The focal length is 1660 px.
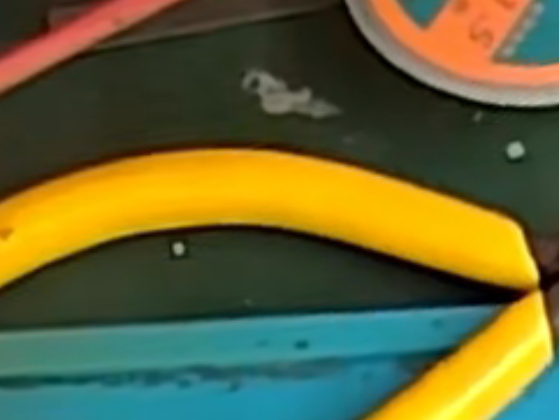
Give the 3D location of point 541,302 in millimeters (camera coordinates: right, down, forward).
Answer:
(29, 10, 183)

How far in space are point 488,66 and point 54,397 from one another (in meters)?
0.063

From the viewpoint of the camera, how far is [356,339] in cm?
19.1

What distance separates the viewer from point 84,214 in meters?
0.197

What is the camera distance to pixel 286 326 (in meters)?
0.192

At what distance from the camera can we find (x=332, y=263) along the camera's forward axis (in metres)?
0.198

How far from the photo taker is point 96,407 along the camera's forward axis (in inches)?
7.63

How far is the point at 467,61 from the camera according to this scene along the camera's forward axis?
193 millimetres

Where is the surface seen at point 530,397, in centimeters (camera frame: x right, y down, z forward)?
(2.8, 2.1, 18.4)

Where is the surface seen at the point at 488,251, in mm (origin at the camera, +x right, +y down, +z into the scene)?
(24, 5, 188)

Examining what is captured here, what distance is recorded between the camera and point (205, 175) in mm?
198

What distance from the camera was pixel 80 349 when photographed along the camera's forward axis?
0.640 feet

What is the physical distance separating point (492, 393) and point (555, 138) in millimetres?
37

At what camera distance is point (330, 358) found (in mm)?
191
